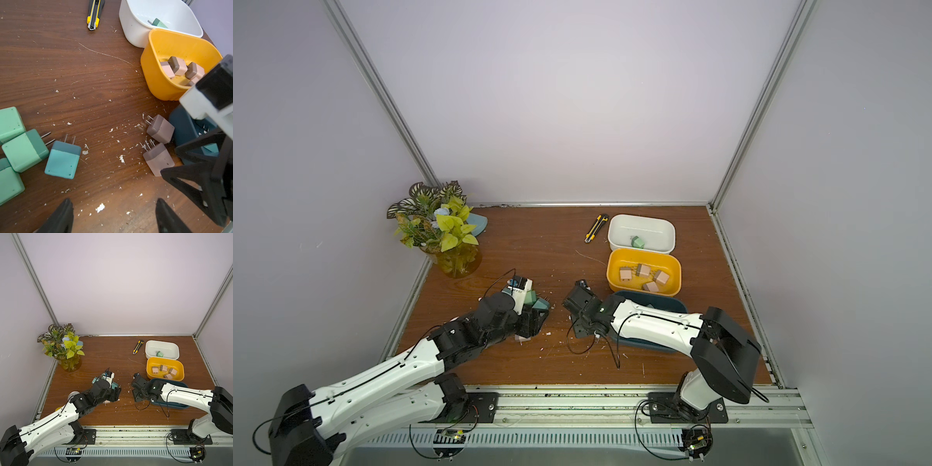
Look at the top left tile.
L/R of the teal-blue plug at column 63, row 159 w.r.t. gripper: left
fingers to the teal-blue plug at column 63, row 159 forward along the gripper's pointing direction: 86 mm
